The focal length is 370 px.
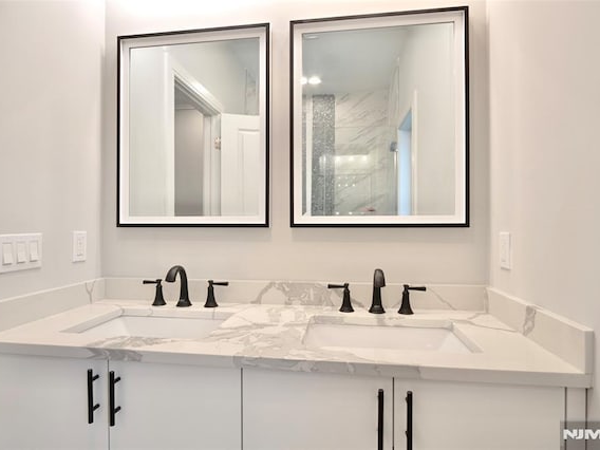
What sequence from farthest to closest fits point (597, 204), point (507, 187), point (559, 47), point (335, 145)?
1. point (335, 145)
2. point (507, 187)
3. point (559, 47)
4. point (597, 204)

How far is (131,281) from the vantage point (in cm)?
150

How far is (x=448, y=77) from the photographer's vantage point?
137 centimetres

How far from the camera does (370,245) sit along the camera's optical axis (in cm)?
140

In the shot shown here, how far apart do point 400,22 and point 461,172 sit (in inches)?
23.7

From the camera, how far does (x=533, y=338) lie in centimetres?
100

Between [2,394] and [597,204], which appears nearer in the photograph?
[597,204]

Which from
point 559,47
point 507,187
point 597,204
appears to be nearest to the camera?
point 597,204

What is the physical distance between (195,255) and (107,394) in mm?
634

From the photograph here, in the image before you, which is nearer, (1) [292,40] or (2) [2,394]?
(2) [2,394]

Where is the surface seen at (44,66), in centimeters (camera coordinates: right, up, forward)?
(-86, 54, 122)

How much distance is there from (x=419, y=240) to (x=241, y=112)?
85 centimetres

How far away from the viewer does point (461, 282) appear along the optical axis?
4.50 ft

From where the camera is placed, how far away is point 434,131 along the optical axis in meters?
1.38

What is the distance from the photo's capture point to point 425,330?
1.24 meters

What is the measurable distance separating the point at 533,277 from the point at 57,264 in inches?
59.8

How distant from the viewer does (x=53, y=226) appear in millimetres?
1254

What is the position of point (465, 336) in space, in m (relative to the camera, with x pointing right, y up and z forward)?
(0.48, -0.33, 1.09)

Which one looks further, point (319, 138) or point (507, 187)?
point (319, 138)

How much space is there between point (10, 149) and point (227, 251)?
778 millimetres

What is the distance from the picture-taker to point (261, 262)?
1.45 metres

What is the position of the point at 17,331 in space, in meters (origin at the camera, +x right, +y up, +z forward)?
(-0.84, -0.32, 1.07)

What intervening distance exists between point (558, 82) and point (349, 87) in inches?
27.2
